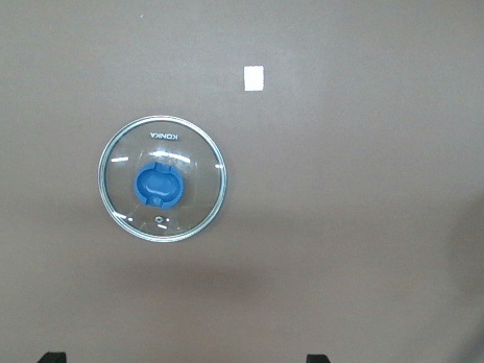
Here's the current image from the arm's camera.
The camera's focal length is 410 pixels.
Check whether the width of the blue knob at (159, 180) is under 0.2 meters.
yes
